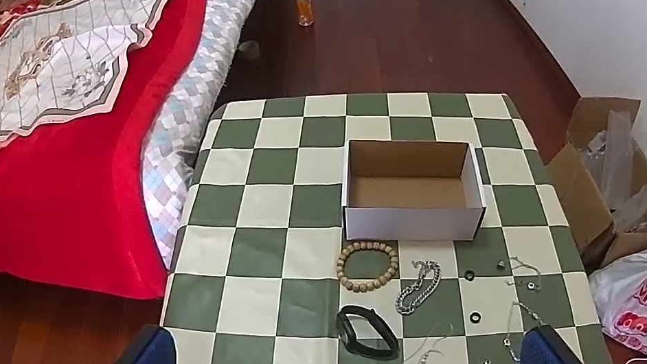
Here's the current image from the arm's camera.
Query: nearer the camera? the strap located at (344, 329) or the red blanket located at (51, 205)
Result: the strap
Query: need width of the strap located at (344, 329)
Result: 73 mm
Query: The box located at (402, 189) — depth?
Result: 619 mm
